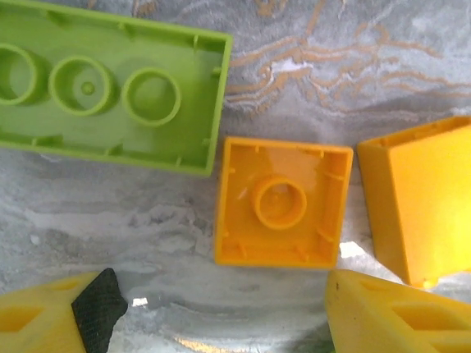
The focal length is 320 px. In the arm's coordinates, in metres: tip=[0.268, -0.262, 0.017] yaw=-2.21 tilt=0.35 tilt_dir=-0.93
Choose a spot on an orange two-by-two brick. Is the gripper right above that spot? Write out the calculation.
Orange two-by-two brick: at (282, 203)
Where the gripper would land: (216, 283)
Offset right in the picture ≈ 0.019 m
Offset up in the picture ≈ 0.025 m
Picture right, in the arm's axes = (cos(yaw), sin(yaw)) = (cos(-2.21), sin(-2.21)) = (-0.597, -0.803)
Picture up, in the arm's axes = (-sin(yaw), cos(yaw)) = (0.803, -0.597)
Move = offset right · picture right + offset up · picture up = 0.019 · (-0.597, -0.803) + 0.025 · (0.803, -0.597) = (0.009, -0.030) m
Target = tip + move = (0.268, -0.262) + (0.009, -0.030) = (0.277, -0.292) m
Length of the move = √(0.009² + (-0.030)²) = 0.031 m
Lined up (within 0.02 m)? 0.031 ≥ 0.02, so no
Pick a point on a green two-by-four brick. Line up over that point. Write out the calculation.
Green two-by-four brick: at (85, 92)
Where the gripper would land: (216, 283)
Offset right in the picture ≈ -0.034 m
Offset up in the picture ≈ 0.054 m
Picture right, in the arm's axes = (cos(yaw), sin(yaw)) = (cos(-2.21), sin(-2.21)) = (-0.597, -0.803)
Picture up, in the arm's axes = (-sin(yaw), cos(yaw)) = (0.803, -0.597)
Move = offset right · picture right + offset up · picture up = -0.034 · (-0.597, -0.803) + 0.054 · (0.803, -0.597) = (0.064, -0.005) m
Target = tip + move = (0.268, -0.262) + (0.064, -0.005) = (0.332, -0.267) m
Length of the move = √(0.064² + (-0.005)²) = 0.064 m
Lined up before the move (within 0.02 m)? 0.064 ≥ 0.02, so no
